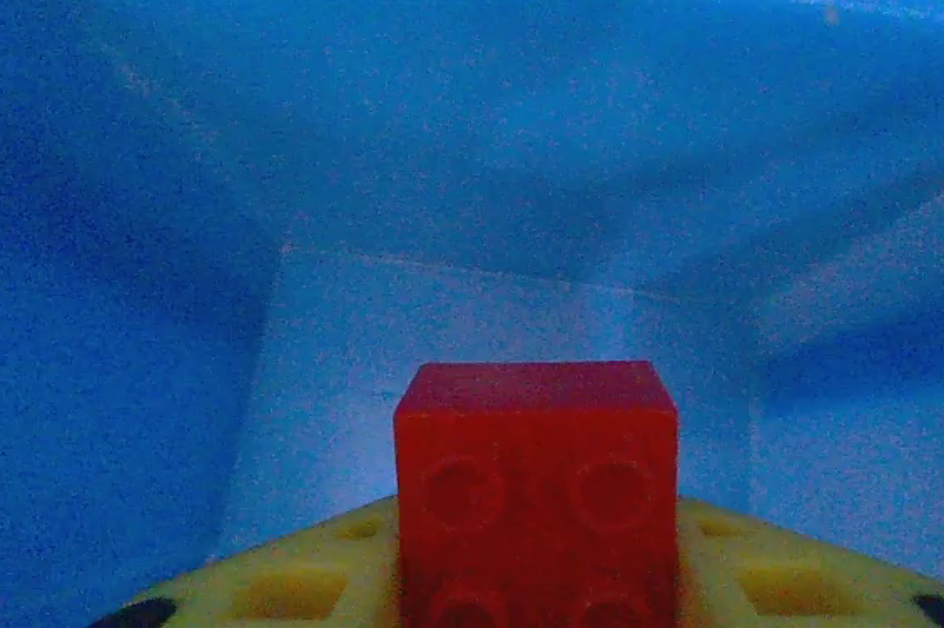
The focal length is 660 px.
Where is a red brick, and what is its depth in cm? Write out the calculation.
Pixel: (538, 523)
Edge pixels: (400, 521), (675, 521)
Size in pixels = 675 − 400 = 275 px
Actual size ≈ 3.1 cm
Depth = focal length × actual size ÷ size in pixels = 660 × 3.1 ÷ 275 = 7.4 cm
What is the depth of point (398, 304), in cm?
16.5
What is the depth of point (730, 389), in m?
0.165
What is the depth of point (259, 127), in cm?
10.8
